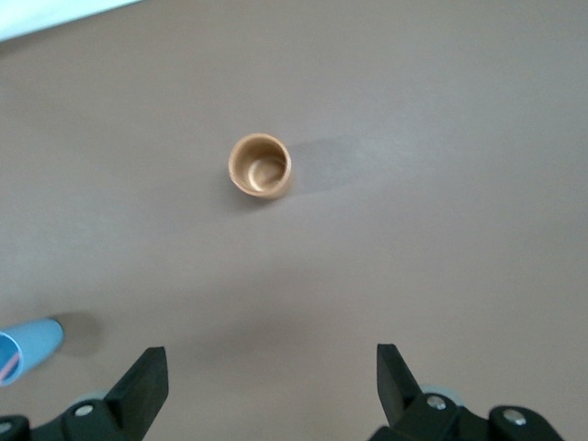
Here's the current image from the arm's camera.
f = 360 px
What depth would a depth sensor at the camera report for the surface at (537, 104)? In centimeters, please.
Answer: About 56.0cm.
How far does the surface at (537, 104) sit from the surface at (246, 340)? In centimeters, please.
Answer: The distance is about 60.8cm.
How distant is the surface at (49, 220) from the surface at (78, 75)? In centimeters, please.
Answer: It's about 25.0cm.
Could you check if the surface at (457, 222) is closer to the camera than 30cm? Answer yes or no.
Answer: No.
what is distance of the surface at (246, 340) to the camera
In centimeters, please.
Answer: It's about 60.0cm away.
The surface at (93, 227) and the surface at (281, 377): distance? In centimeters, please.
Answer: About 41.0cm.
